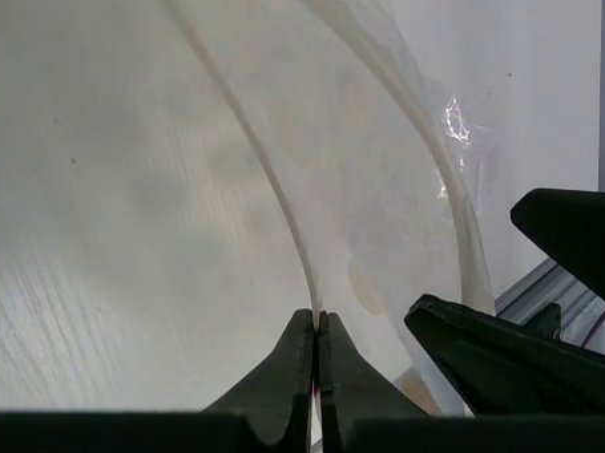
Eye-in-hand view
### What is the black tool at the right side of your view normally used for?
It is a gripper, normally used for grasping and holding objects.

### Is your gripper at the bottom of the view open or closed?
It is closed, with its fingertips together.

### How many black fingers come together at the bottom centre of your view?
Two black fingers come together there.

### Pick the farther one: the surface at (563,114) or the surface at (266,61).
The surface at (563,114).

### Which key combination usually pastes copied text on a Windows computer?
Ctrl+V

